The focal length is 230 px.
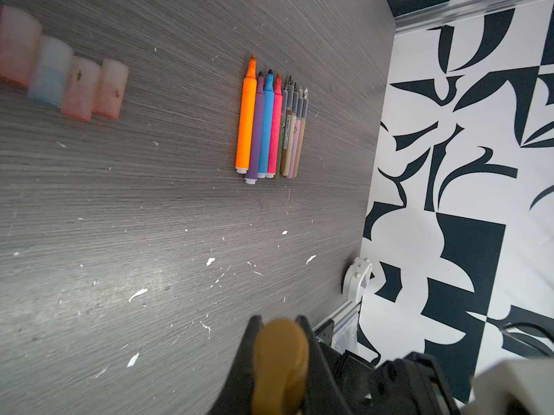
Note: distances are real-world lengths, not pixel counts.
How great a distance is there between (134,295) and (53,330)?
0.175 feet

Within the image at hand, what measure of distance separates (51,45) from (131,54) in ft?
0.167

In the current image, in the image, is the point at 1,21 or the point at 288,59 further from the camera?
the point at 288,59

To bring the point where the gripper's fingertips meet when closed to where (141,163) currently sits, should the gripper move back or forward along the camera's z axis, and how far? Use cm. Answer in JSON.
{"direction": "forward", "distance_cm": 9.9}

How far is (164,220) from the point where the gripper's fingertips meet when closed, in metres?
0.166

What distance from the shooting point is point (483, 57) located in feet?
1.787

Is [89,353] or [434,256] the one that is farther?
[434,256]

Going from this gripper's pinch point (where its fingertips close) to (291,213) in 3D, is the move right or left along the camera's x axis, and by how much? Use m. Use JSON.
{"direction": "right", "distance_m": 0.025}

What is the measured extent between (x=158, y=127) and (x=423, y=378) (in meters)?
0.252

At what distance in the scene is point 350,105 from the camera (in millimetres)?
476

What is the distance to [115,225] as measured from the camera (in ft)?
0.623

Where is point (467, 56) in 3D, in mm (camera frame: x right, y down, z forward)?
(472, -351, 563)

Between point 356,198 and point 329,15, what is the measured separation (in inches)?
14.32

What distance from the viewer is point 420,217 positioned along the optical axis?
0.638m

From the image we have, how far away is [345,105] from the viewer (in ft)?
1.506

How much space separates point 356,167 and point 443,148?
0.251m

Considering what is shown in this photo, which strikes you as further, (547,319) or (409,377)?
(547,319)

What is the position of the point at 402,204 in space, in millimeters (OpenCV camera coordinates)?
(358, -9, 666)

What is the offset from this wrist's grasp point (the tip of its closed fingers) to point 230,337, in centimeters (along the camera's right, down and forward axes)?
(-6.1, 11.6, 22.4)

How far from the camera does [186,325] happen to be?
26.0 centimetres

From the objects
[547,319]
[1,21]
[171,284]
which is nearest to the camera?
[1,21]

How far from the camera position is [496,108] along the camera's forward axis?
53.6cm

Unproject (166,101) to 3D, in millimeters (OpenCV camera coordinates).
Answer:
(-98, -88, 201)

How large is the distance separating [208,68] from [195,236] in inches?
6.34

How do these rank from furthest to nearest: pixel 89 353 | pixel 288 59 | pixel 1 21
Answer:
pixel 288 59, pixel 89 353, pixel 1 21

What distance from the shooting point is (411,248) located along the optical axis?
2.152 feet

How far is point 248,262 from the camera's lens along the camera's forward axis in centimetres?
32.1
